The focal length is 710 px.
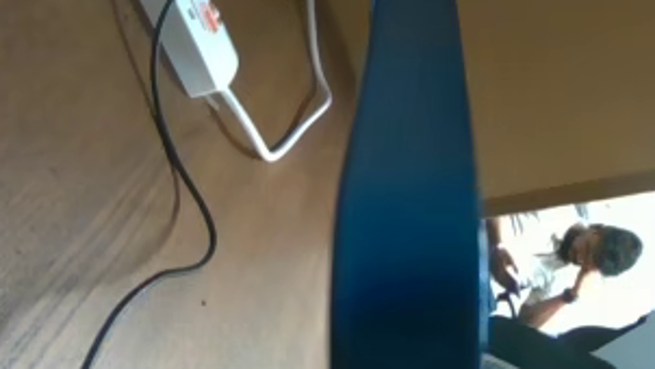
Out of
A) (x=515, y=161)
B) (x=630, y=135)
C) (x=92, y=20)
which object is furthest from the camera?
(x=515, y=161)

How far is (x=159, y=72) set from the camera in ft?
1.668

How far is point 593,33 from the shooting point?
83.8 centimetres

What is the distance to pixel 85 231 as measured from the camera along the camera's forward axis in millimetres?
407

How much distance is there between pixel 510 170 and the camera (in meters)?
0.974

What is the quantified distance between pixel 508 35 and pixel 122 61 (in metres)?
0.544

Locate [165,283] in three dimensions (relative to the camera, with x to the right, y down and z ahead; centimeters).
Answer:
(-10.0, 6.2, 46.7)

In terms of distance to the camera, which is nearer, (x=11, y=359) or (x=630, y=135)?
(x=11, y=359)

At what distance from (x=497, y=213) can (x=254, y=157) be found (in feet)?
1.650

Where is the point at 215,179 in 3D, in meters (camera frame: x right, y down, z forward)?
(-0.082, -0.005, 0.552)

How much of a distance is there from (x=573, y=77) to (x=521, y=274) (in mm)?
1853

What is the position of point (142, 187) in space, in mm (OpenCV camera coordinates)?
(-114, 2, 463)

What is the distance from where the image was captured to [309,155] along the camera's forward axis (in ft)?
2.417

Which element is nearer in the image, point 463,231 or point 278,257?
point 463,231

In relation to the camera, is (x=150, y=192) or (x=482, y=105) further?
(x=482, y=105)

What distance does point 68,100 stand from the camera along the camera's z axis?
417 millimetres

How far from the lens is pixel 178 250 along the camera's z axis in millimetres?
486

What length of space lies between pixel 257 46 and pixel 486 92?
36.9 centimetres

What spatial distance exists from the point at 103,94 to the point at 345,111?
1.491 feet

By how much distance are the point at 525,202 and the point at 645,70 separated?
252 mm

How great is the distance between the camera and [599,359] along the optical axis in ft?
0.630

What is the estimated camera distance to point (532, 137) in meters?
0.938

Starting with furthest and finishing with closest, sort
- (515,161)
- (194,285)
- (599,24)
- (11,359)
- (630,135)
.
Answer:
(515,161) → (630,135) → (599,24) → (194,285) → (11,359)
